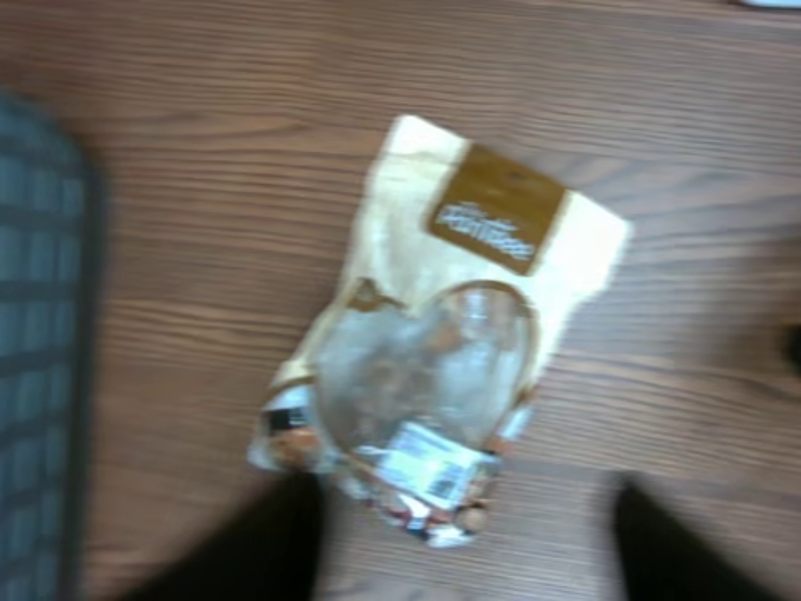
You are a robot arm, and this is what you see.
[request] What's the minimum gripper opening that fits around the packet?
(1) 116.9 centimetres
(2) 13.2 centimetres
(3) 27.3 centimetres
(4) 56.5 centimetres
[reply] 2
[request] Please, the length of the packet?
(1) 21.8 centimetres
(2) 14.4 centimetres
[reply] 1
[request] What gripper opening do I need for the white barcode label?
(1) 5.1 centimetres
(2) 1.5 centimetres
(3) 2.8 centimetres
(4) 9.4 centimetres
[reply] 1
